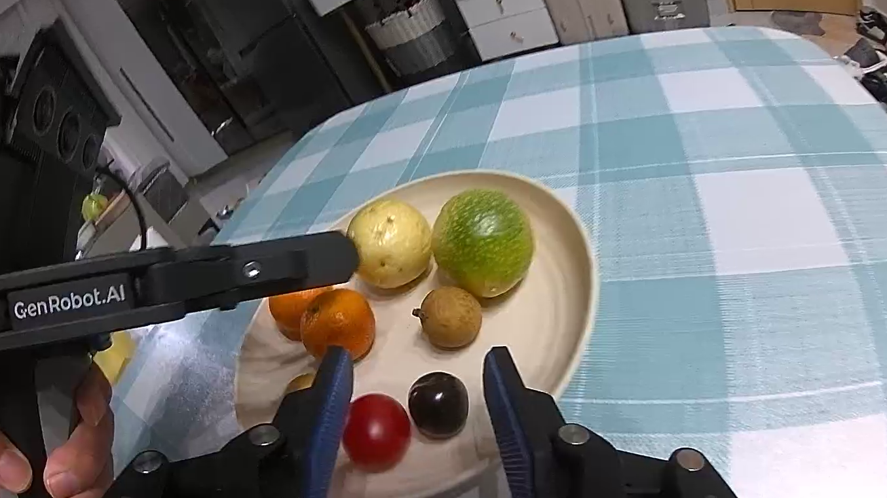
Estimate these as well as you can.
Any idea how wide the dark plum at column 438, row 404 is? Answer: 2.3 cm
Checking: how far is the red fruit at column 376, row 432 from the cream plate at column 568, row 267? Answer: 11.0 cm
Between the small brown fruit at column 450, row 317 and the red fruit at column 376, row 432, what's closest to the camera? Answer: the red fruit
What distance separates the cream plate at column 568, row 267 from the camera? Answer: 17.6 cm
